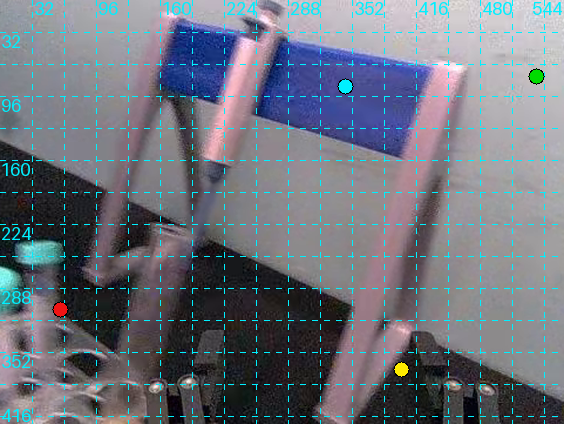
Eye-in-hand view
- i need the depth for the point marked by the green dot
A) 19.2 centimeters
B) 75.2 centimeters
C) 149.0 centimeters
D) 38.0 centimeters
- D
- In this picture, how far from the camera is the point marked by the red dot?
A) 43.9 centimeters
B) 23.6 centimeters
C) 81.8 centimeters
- A
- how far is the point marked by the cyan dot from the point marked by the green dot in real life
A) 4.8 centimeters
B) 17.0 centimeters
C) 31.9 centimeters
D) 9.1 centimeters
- B
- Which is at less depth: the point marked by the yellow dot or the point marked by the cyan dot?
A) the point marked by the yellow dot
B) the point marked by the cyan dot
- B
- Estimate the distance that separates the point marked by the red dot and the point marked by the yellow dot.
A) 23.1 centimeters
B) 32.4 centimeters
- B
